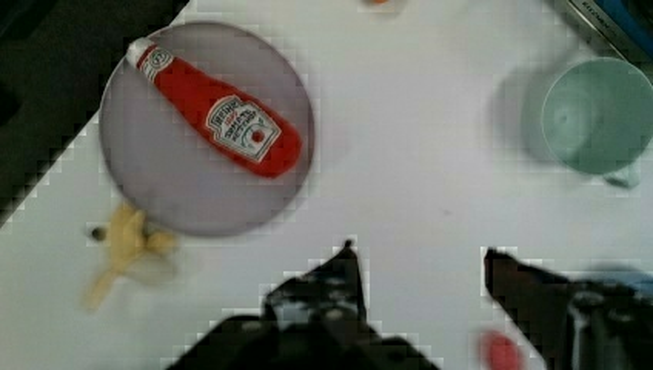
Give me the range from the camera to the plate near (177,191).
approximately 0.529 m
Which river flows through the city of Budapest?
The Danube
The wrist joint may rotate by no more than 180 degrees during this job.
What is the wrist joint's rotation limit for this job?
180 degrees
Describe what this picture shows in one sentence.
A red Heinz ketchup bottle lies on a round greyish-purple plate on a white table, with a pale green mug, a blurry yellow object and a red object nearby, and dark gripper fingers at the bottom edge.
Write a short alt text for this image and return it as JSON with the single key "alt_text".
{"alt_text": "Overhead view of a white table with a ketchup bottle on a round plate, a pale green mug and black gripper fingers in the foreground"}
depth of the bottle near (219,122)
approximately 0.482 m
